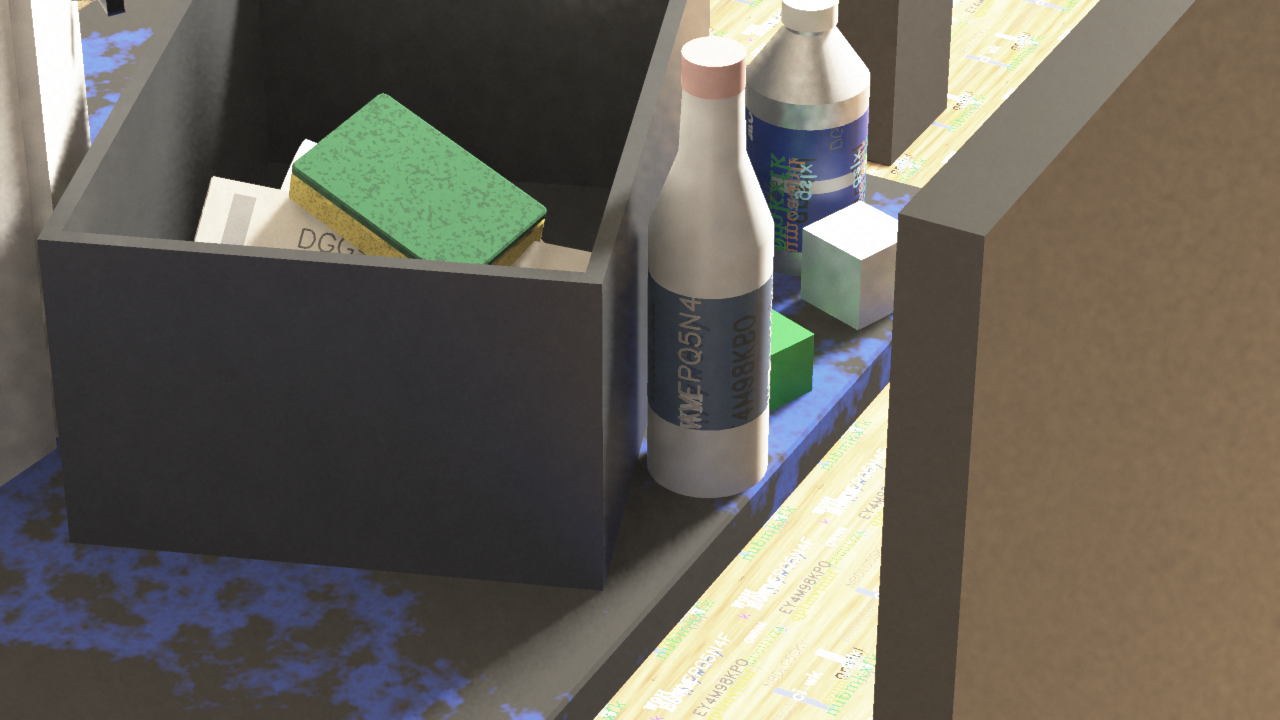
the point at x=875, y=112 depth value ... 3.58 meters
the sponge at pixel x=412, y=192 distance to camera ... 1.65 meters
the bottle at pixel x=806, y=124 depth (from camera) ... 1.80 meters
